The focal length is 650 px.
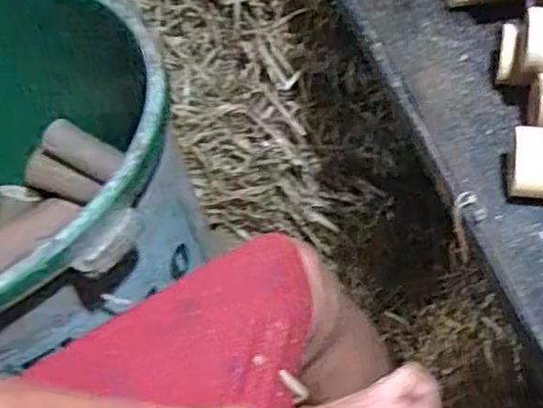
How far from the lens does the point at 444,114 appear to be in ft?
1.702

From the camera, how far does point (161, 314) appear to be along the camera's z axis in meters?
0.525

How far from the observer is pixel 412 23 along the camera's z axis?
23.50 inches

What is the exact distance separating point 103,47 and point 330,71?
30.6cm

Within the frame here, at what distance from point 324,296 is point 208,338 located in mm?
113

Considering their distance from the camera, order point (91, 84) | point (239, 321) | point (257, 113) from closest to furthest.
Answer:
point (239, 321), point (91, 84), point (257, 113)

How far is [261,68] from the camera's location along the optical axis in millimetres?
1029

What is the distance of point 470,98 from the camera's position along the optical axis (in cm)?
52.4

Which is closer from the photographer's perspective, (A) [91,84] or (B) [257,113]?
(A) [91,84]

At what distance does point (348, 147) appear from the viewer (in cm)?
100.1

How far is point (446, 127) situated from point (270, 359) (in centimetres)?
22.5

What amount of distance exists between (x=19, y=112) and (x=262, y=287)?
0.556 metres

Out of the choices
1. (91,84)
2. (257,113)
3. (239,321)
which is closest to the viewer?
(239,321)

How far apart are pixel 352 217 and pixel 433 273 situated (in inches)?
5.87

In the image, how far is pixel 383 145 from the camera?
99.1cm

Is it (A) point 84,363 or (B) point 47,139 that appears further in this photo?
(B) point 47,139

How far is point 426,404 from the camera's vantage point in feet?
1.373

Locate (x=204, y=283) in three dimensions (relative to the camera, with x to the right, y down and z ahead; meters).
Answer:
(-0.046, 0.061, 0.530)

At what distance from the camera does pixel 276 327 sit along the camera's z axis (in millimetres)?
519

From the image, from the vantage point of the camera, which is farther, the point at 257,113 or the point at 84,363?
the point at 257,113

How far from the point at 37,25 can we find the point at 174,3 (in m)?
0.273

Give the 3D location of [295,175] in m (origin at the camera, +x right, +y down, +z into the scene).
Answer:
(0.044, -0.046, 1.048)

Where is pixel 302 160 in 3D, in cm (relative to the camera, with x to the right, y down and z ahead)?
(5.3, -6.8, 102.2)
